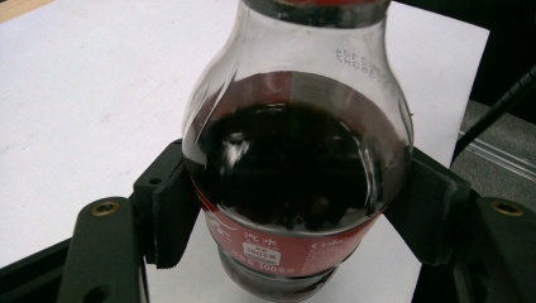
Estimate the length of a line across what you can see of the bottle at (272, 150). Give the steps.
Real size ≈ 6.7 cm
Opposite edges: (183, 150), (410, 150)
Size in pixels = 410 - 183 = 227 px
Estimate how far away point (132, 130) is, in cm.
24.1
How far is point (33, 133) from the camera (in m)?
0.234
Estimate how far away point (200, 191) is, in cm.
8.0
